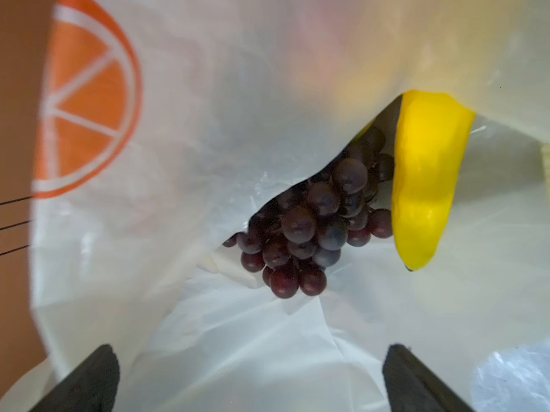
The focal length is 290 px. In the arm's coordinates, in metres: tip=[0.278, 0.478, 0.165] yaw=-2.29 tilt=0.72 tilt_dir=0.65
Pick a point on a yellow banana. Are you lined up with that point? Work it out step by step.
Yellow banana: pixel (426, 170)
Spot straight below the gripper: (377, 239)
Error right in the picture ≈ 0.024 m
Error up in the picture ≈ 0.049 m
Picture right, in the arm's axes = (cos(yaw), sin(yaw)) = (cos(-2.29), sin(-2.29)) = (-0.659, -0.752)
Picture up, in the arm's axes = (-sin(yaw), cos(yaw)) = (0.752, -0.659)
Move = error right × picture right + error up × picture up = 0.024 × (-0.659, -0.752) + 0.049 × (0.752, -0.659) = (0.021, -0.050) m
Target = tip + move = (0.278, 0.478) + (0.021, -0.050) = (0.299, 0.428) m
Length of the move = √(0.021² + (-0.050)²) = 0.054 m
Lined up (within 0.02 m)? 0.054 ≥ 0.02, so no
